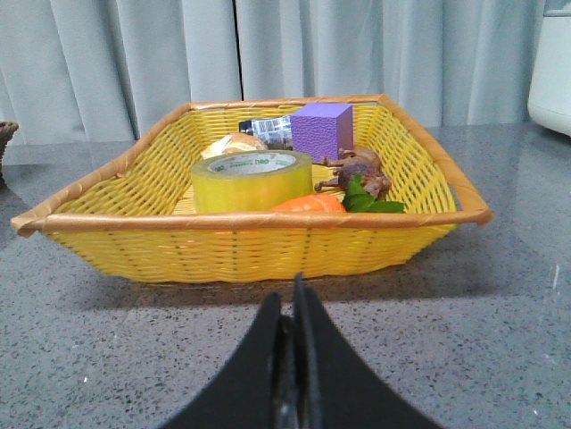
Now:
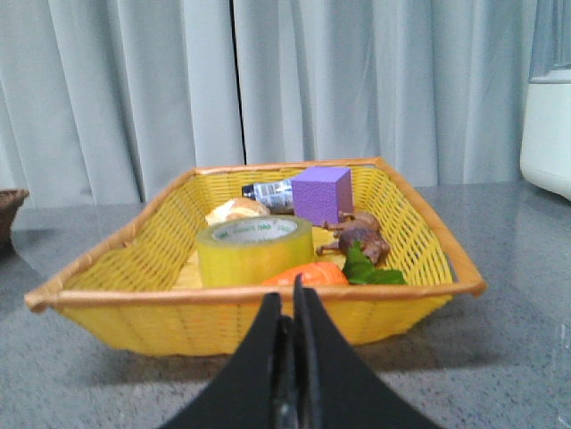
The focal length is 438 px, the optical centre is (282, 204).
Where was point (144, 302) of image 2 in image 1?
[136, 226]
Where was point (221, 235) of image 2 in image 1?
[217, 168]
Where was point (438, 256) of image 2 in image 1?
[442, 188]
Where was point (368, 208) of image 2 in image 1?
[369, 146]
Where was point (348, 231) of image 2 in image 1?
[348, 166]
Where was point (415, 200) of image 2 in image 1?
[419, 135]
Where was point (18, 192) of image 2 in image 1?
[6, 125]
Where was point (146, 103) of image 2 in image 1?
[138, 33]
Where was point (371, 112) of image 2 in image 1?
[376, 47]
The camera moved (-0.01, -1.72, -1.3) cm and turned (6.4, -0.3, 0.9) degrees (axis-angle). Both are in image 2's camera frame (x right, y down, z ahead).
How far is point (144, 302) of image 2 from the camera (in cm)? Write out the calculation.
Same point in image 1: (136, 226)
Lens distortion: small
Without the rotation = (136, 226) rotated by (-6.4, 0.3, -0.9) degrees = (138, 278)
Parallax in y = 278 − 302 = -24 px
Pixels from centre = 278 − 204 = 74 px
Depth = (focal length × move down − pixels from centre × move ahead) ÷ parallax = (438 × (-1.72) − 74 × (-1.3)) ÷ (-24) = (-753.36 − (-96.2)) ÷ (-24) = -657.16 ÷ (-24) = 27.4 cm
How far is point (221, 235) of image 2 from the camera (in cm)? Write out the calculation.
Same point in image 1: (217, 168)
Lens distortion: small
Without the rotation = (217, 168) rotated by (-6.4, 0.3, -0.9) degrees = (219, 218)
Parallax in y = 218 − 235 = -17 px
Pixels from centre = 218 − 204 = 14 px
Depth = (focal length × move down − pixels from centre × move ahead) ÷ parallax = (438 × (-1.72) − 14 × (-1.3)) ÷ (-17) = (-753.36 − (-18.2)) ÷ (-17) = -735.16 ÷ (-17) = 43.2 cm
